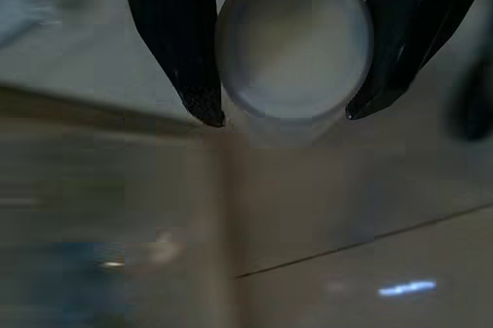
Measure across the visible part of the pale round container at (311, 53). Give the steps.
Physical span ≈ 3.4 cm
Opposite edges: (216, 53), (371, 53)
Span in the image = 371 - 216 = 155 px
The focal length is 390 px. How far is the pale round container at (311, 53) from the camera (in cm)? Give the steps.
Distance = focal length * physical span / span in the image = 390 * 3.4 / 155 = 8.6 cm
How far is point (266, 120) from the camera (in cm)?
9.2
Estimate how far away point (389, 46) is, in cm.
8.2
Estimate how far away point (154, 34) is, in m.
0.077
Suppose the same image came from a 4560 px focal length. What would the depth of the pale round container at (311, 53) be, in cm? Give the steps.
Distance = focal length * physical span / span in the image = 4560 * 3.4 / 155 = 100.0 cm
